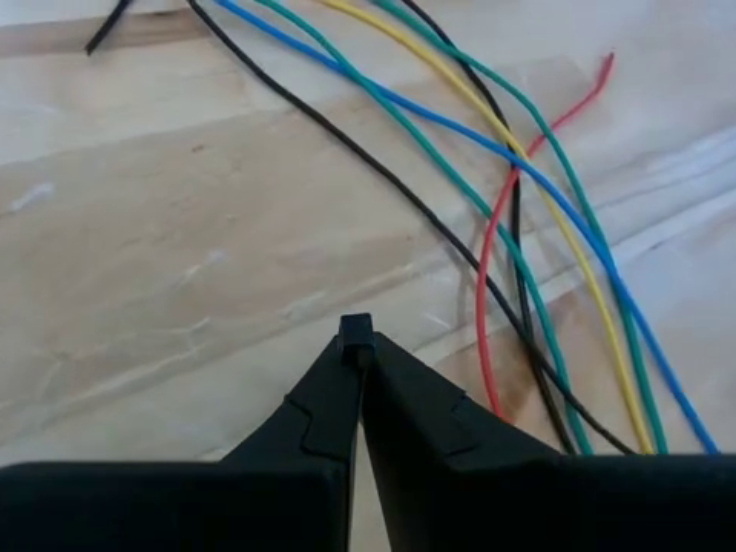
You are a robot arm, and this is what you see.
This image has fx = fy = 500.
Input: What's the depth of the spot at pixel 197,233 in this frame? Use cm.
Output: 13.0
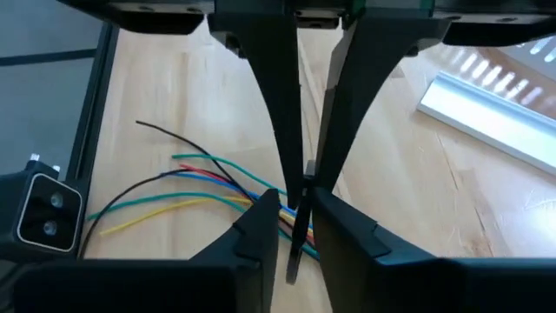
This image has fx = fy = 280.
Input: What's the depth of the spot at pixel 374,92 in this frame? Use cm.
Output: 9.6
